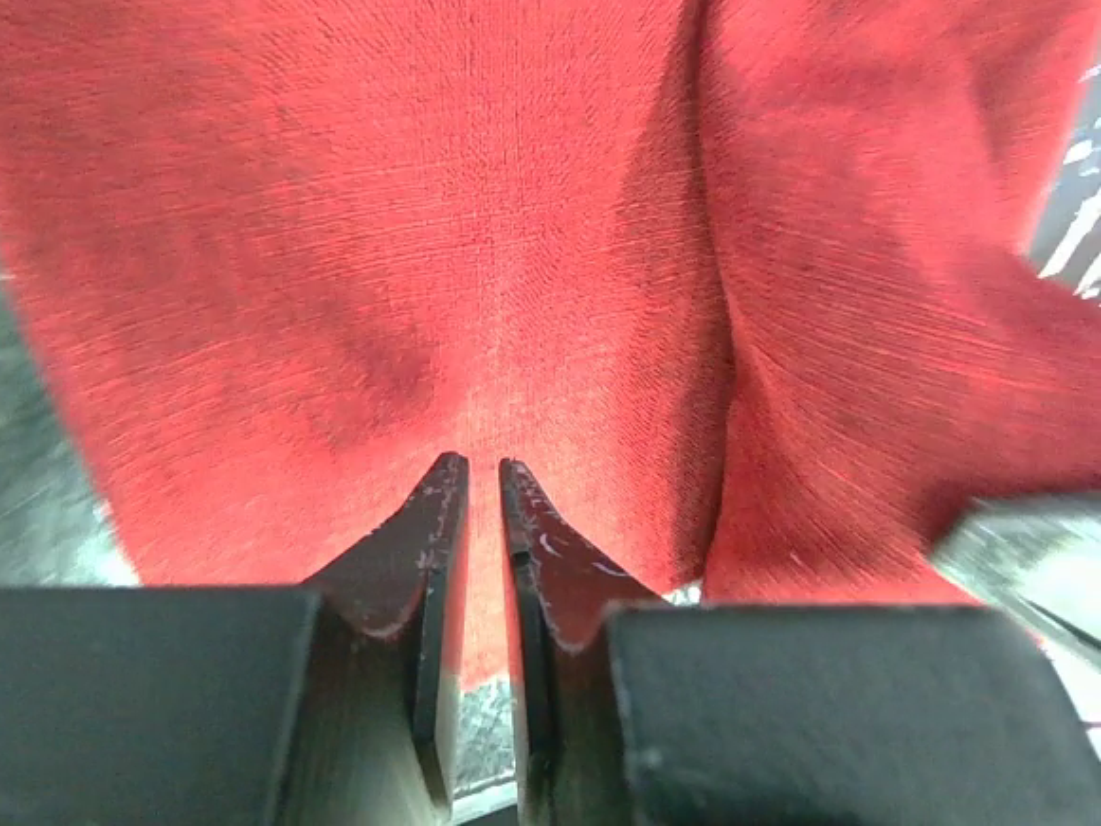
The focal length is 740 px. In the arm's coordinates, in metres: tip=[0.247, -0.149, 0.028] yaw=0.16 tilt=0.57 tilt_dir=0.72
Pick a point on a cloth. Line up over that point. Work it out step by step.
Cloth: at (649, 209)
Spot straight below the gripper: (457, 436)
Offset right in the picture: about 0.044 m
Offset up in the picture: about 0.045 m
Picture right, in the arm's axes = (cos(yaw), sin(yaw)) = (cos(0.16), sin(0.16)) = (0.987, 0.159)
Picture up, in the arm's axes = (-sin(yaw), cos(yaw)) = (-0.159, 0.987)
Move = offset right * picture right + offset up * picture up = 0.044 * (0.987, 0.159) + 0.045 * (-0.159, 0.987) = (0.036, 0.051) m
New position = tip + move = (0.247, -0.149) + (0.036, 0.051) = (0.283, -0.098) m
Length of the move = sqrt(0.036^2 + 0.051^2) = 0.062 m
Lined up already (within 0.02 m)? 0.062 >= 0.02, so no
